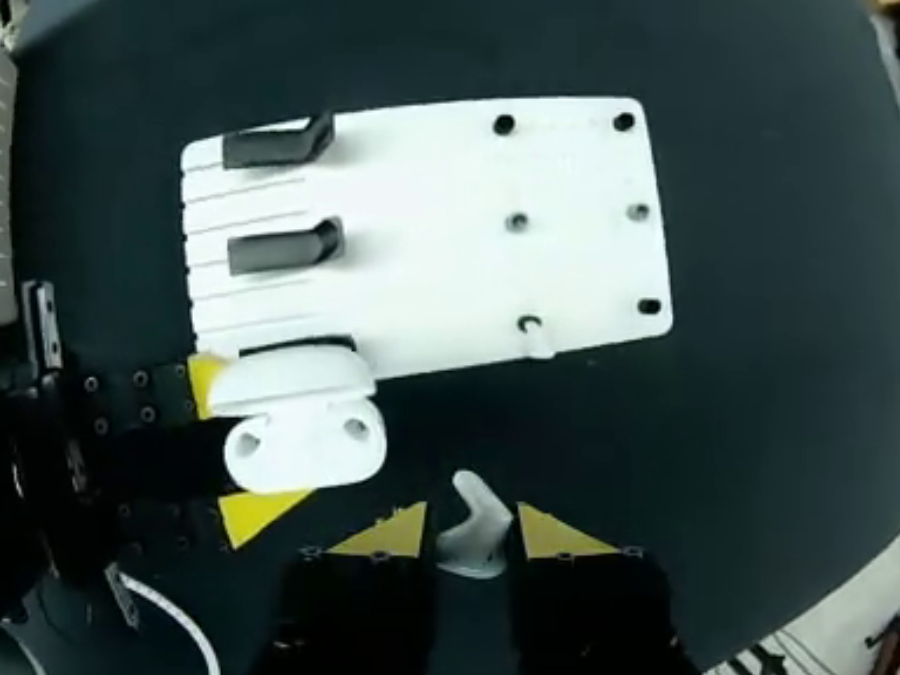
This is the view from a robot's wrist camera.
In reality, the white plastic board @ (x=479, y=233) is 16 cm wide.
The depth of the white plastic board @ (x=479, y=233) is 29 cm.
